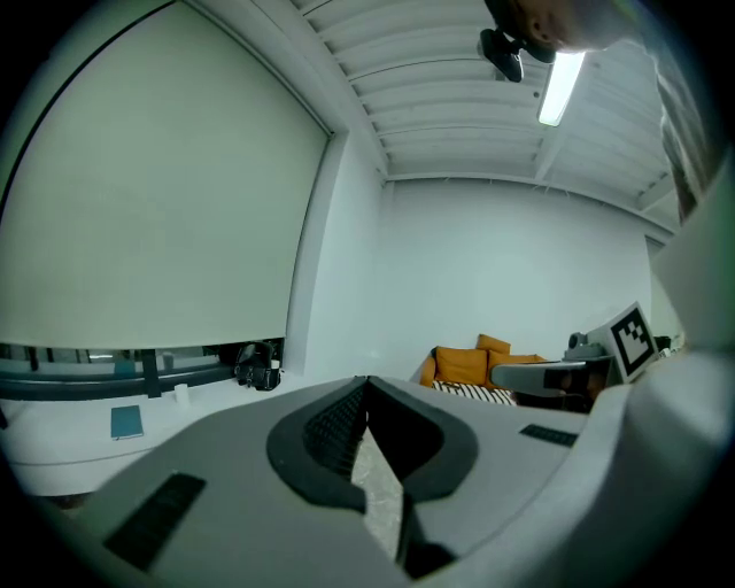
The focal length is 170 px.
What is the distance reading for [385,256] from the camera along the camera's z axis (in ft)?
6.89

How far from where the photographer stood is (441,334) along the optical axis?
5.862ft

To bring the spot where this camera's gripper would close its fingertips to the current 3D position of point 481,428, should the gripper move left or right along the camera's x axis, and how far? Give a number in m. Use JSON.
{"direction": "right", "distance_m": 0.029}

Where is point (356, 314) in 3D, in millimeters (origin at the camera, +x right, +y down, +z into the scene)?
(-105, 218, 1857)

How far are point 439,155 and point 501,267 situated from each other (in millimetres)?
1542

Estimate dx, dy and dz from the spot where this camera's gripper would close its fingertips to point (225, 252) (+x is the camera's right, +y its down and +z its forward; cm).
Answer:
(-76.9, -28.0, 66.9)

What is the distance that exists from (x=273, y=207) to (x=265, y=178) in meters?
0.20

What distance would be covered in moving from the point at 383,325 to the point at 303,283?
1.12m

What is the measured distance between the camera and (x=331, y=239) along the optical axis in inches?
51.85

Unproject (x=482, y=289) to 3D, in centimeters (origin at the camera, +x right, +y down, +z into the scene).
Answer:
(125.6, -4.2, 167.2)

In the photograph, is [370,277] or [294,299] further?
[370,277]

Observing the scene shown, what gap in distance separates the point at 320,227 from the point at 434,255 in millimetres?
1301

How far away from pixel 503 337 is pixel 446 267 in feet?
3.25

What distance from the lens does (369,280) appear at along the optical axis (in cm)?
205.8

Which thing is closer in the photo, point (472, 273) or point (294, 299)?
point (294, 299)

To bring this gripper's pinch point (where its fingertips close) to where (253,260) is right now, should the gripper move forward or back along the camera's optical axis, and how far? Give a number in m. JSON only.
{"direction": "forward", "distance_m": 0.835}

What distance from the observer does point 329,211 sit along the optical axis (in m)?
1.24

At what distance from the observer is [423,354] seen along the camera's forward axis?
1.84m

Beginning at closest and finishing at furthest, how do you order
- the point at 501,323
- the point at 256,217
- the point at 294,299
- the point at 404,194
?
the point at 256,217
the point at 294,299
the point at 501,323
the point at 404,194

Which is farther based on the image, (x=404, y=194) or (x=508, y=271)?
(x=404, y=194)

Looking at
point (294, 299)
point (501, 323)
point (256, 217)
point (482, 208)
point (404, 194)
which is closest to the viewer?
point (256, 217)

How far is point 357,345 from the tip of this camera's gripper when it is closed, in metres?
1.96

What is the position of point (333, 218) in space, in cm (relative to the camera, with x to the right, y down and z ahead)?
(-25.9, -59.6, 130.2)

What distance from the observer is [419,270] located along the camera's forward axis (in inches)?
76.32

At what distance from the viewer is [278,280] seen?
3.749 ft

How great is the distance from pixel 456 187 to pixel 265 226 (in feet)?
7.16

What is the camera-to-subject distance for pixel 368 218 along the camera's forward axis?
1.85 metres
